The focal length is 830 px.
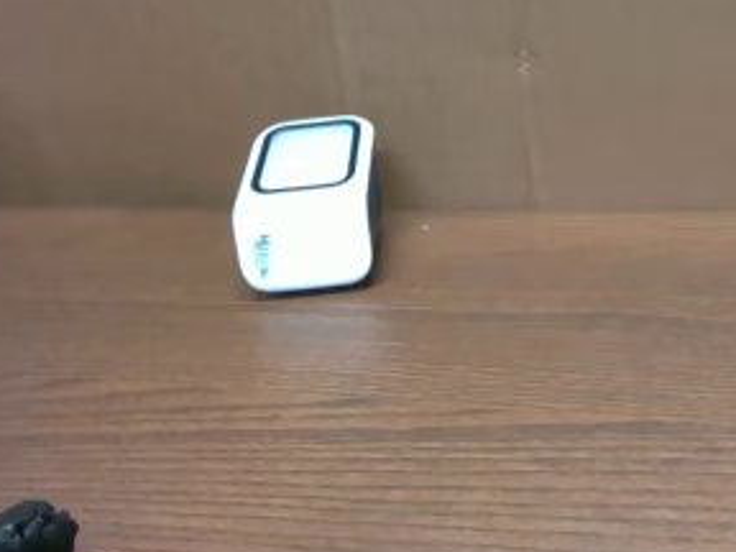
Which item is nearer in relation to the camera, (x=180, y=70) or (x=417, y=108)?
(x=417, y=108)

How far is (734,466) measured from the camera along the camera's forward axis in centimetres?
35.0

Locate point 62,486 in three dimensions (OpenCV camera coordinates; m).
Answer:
(-0.146, 0.102, 0.437)

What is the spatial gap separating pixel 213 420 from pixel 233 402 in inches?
0.64

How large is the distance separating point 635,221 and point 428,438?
0.273m

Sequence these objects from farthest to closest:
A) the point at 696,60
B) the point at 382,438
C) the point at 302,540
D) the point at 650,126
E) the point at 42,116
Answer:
the point at 42,116
the point at 650,126
the point at 696,60
the point at 382,438
the point at 302,540

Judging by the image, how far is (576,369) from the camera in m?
0.440

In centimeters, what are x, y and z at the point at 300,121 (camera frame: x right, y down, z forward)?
(-4.8, -11.5, 63.0)

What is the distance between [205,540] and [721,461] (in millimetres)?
231

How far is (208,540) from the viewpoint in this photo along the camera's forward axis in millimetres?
381

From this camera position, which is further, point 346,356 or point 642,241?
point 642,241

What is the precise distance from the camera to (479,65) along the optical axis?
1.990 feet

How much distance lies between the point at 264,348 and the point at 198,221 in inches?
9.92

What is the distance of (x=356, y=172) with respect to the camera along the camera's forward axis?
0.569 meters

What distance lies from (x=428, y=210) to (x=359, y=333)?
0.186 metres

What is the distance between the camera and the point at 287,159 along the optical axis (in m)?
0.594

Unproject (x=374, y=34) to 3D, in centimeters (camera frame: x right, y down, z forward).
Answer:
(0.7, -18.3, 63.0)

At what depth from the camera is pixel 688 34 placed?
532 mm

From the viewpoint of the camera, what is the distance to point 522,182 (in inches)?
25.07

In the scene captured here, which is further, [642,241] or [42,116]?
[42,116]

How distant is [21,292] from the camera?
0.661 metres

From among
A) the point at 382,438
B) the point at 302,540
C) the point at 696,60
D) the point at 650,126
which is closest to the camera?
the point at 302,540

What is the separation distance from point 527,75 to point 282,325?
25.1 cm
